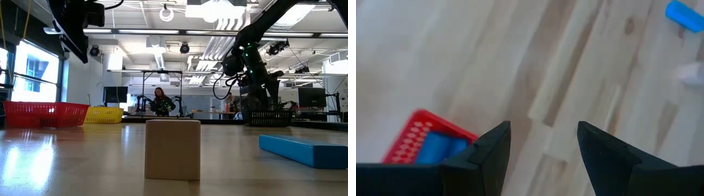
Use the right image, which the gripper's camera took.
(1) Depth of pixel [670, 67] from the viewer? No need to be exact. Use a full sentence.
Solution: Along the camera's viewing axis, pixel [670, 67] is 33cm out.
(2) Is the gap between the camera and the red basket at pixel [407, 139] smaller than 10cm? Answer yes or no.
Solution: No
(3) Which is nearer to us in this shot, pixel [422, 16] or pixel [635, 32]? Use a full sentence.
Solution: Comparing pixel [422, 16] and pixel [635, 32], the smaller distance from the camera belongs to pixel [422, 16].
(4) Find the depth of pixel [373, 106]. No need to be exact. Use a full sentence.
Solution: Seen from the camera, pixel [373, 106] lies at a depth of 23cm.
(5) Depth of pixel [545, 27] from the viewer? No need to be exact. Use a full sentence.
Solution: In this image, the depth of pixel [545, 27] is roughly 29cm.
